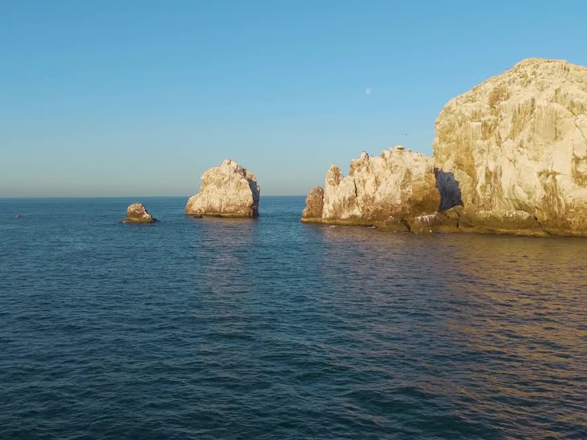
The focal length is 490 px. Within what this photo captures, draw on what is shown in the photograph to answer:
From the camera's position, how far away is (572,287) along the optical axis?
154ft

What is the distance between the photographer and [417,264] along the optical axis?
6094 cm

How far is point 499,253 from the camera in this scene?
226 ft

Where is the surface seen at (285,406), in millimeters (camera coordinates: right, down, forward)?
(-370, 8600, 22723)

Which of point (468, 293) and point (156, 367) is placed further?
point (468, 293)

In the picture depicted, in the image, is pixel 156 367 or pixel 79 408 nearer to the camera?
pixel 79 408

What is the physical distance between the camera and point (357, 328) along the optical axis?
34.9m

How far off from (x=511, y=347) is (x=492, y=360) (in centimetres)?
298

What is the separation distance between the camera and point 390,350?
3010 cm

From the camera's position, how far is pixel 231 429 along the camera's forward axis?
67.2ft

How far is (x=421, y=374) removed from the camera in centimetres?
2624

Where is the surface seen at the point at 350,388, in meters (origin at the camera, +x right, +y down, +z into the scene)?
(2.84, 8.40, 24.57)

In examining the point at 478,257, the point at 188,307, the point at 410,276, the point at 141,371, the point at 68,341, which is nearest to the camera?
the point at 141,371

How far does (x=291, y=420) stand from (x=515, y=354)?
15432mm

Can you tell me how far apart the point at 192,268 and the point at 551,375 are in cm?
4363

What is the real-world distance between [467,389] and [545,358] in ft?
24.1

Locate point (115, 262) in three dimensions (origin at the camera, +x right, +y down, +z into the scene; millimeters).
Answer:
(-24209, 5789, 66573)

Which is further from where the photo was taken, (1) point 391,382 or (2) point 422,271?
(2) point 422,271

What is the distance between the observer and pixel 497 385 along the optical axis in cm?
2489

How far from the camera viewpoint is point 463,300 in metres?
42.5

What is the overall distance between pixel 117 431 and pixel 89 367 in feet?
26.5

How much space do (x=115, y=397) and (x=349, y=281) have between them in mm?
32090

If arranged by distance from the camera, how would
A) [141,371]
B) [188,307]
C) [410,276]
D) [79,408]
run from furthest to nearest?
[410,276], [188,307], [141,371], [79,408]
